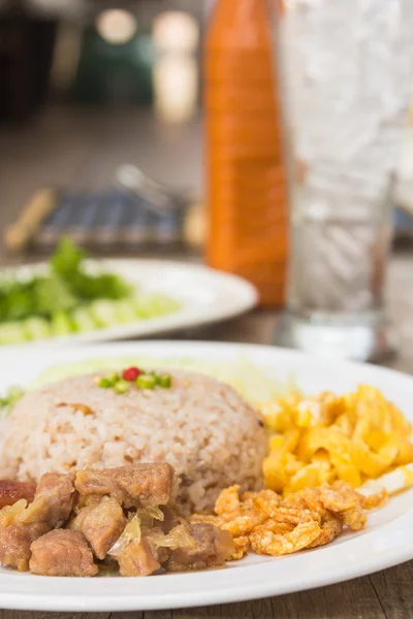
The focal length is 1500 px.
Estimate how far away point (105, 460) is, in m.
0.669
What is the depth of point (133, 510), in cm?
59.7
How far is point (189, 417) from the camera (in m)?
0.695
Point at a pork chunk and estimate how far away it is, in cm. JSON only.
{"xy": [129, 484], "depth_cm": 59.4}
